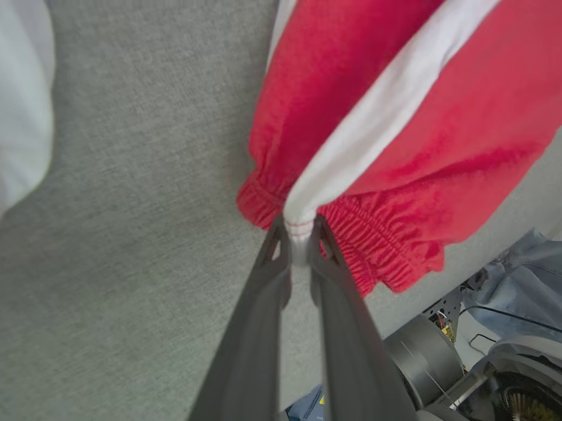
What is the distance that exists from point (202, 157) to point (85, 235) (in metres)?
0.054

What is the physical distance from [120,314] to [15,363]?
0.044 m

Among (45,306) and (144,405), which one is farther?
(144,405)

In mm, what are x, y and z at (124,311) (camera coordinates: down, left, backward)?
(45, 69, -133)

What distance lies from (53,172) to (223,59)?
7.5cm

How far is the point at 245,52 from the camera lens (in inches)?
4.57

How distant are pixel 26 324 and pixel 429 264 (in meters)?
0.172

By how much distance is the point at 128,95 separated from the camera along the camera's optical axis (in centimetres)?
10.8

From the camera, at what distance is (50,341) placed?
0.414ft

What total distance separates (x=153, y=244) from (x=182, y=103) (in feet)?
0.197

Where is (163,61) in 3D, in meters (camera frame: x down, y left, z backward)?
(-0.055, 0.043, -0.108)

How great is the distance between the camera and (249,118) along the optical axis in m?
0.124

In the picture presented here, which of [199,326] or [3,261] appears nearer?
[3,261]

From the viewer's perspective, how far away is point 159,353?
14.7 centimetres

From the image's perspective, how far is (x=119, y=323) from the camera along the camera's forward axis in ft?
0.440

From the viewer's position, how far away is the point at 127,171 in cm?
11.5

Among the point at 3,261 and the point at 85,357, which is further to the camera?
the point at 85,357

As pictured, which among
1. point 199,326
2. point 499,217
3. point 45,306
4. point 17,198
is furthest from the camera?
point 499,217

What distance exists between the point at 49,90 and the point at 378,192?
122mm

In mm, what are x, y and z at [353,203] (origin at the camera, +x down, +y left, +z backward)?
(-3, -31, -120)

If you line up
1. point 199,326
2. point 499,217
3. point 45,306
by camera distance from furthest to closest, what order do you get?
point 499,217 > point 199,326 > point 45,306

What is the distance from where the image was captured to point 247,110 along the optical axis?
12.3 cm

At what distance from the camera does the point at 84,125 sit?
0.106 m
